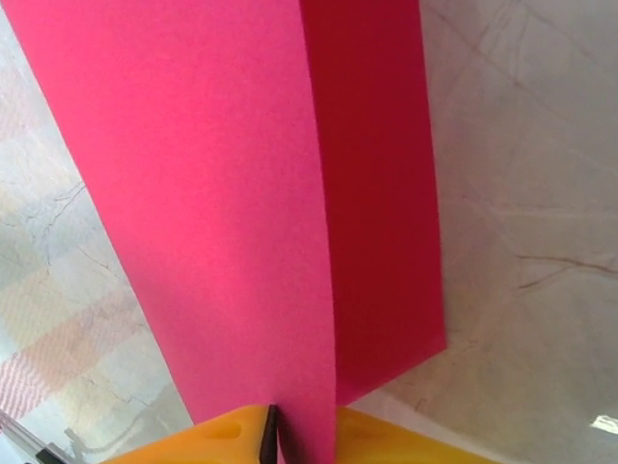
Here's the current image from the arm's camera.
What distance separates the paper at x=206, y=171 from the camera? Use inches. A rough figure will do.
Roughly 3in.
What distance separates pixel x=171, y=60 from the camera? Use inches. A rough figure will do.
Roughly 3in.
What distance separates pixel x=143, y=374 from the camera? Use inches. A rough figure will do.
Roughly 7in.
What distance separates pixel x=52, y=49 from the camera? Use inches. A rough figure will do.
Roughly 4in.
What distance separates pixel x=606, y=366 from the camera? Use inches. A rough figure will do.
Roughly 3in.
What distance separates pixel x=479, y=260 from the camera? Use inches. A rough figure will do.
Roughly 3in.
